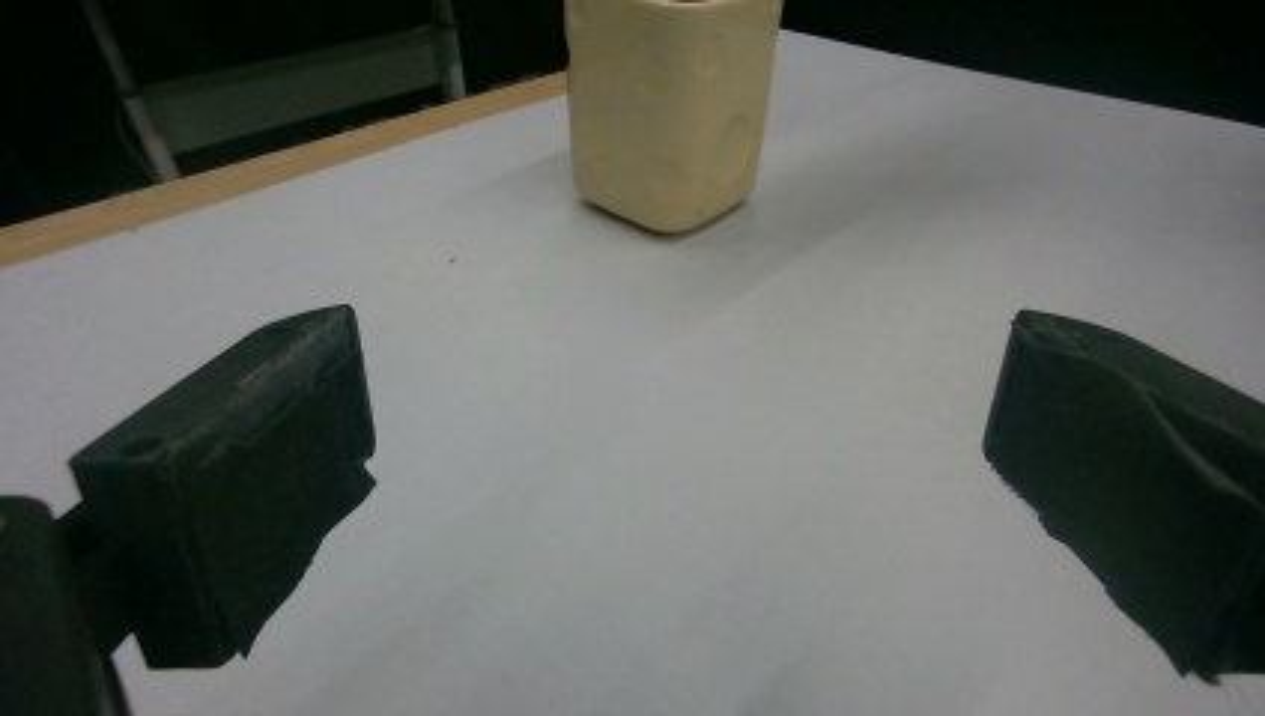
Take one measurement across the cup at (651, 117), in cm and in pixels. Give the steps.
Real size ≈ 9.7 cm
Endpoints: (571, 117), (765, 117)
Size in pixels = 765 − 571 = 194 px
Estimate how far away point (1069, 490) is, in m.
0.077
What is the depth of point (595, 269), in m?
0.313
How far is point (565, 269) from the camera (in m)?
0.312
